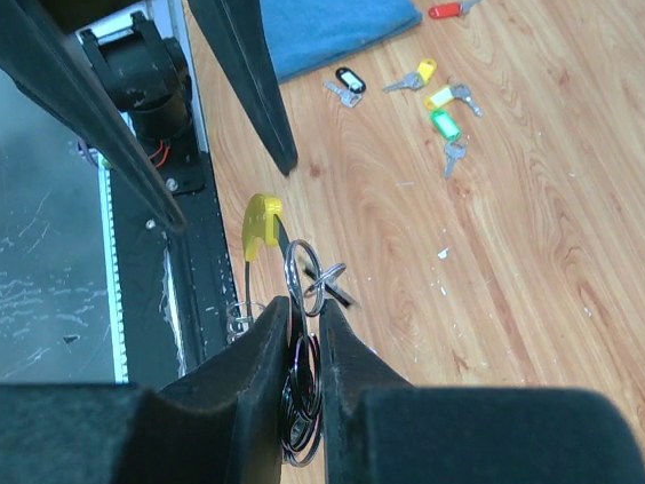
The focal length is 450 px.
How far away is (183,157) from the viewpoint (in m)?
0.525

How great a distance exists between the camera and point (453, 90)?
567 mm

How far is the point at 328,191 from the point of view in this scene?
51.5 centimetres

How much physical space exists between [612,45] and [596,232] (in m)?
0.291

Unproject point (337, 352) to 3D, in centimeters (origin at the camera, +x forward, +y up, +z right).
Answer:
(9.5, -2.4, 0.3)

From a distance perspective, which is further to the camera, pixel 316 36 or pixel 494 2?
pixel 494 2

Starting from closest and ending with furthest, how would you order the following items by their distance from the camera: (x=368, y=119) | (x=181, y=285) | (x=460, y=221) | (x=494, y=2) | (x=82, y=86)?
1. (x=82, y=86)
2. (x=181, y=285)
3. (x=460, y=221)
4. (x=368, y=119)
5. (x=494, y=2)

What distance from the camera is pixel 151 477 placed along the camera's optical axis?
0.038 meters

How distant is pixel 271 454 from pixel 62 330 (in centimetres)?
44.2

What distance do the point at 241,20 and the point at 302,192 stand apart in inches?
15.45

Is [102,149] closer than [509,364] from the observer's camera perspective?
Yes

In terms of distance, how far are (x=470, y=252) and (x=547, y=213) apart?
0.106m

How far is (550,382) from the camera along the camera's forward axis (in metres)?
0.434

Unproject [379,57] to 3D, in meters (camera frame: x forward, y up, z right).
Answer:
(0.591, 0.243, 0.075)

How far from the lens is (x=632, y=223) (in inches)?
19.68

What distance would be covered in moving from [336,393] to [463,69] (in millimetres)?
599

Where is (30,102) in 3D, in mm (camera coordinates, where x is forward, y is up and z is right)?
(562, 176, -369)

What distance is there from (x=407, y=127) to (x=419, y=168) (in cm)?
5.9

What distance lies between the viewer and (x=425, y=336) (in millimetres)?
451

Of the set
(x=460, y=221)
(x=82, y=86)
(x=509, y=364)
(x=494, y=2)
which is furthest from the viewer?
(x=494, y=2)

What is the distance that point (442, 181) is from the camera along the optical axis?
20.49 inches

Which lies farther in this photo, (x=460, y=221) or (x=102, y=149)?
(x=460, y=221)

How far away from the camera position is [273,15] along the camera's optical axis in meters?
0.600
